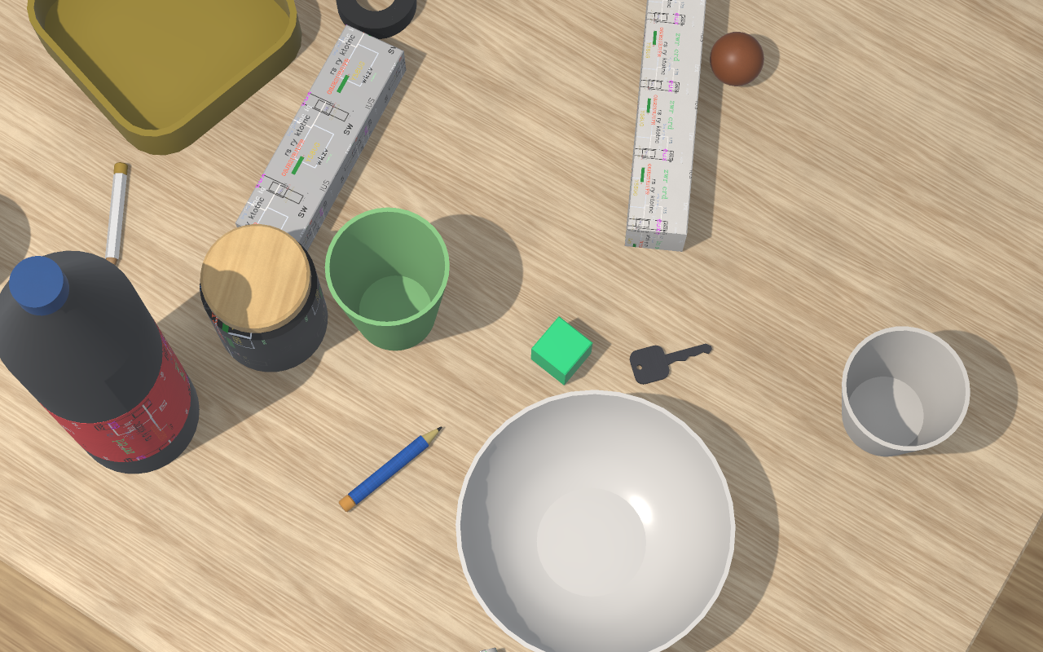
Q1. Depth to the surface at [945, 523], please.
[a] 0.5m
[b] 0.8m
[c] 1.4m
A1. c

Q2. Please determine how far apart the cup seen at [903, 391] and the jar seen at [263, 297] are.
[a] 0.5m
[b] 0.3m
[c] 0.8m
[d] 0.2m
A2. a

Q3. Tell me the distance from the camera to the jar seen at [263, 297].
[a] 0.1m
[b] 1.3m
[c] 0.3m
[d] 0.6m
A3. b

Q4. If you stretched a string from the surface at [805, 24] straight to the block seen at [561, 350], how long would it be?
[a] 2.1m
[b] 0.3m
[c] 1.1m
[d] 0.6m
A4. b

